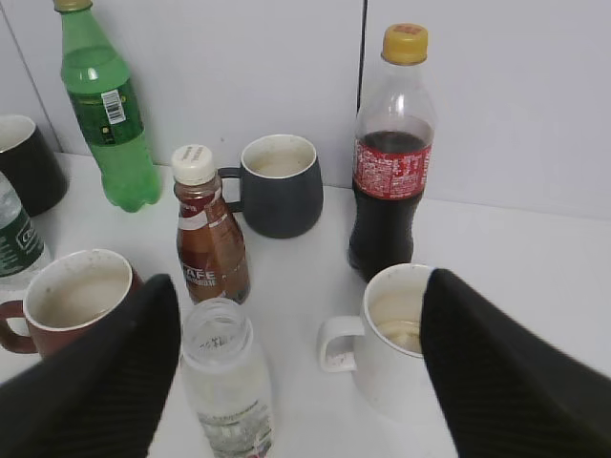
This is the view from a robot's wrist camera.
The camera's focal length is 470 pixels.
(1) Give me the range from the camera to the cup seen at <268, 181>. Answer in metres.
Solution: 0.44 m.
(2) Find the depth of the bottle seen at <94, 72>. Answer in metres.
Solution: 0.42 m.
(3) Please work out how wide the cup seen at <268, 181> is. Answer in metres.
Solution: 0.08 m.
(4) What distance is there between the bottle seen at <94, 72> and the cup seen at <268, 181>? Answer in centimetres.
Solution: 18 cm.
